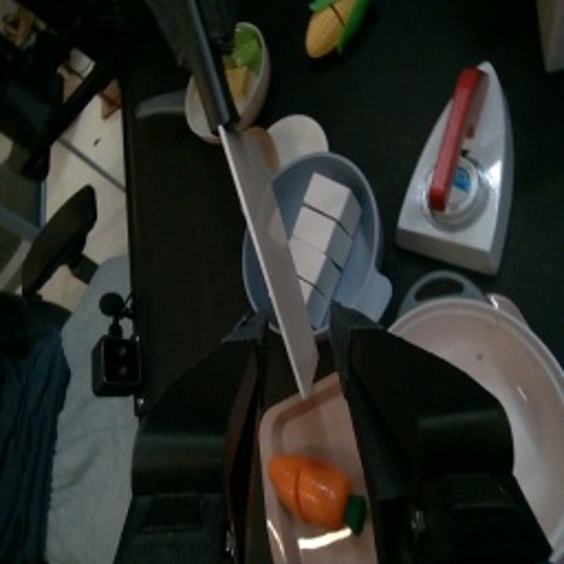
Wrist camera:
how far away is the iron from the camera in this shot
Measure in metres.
0.211 m

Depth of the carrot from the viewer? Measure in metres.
0.251 m

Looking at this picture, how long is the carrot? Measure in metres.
0.076 m

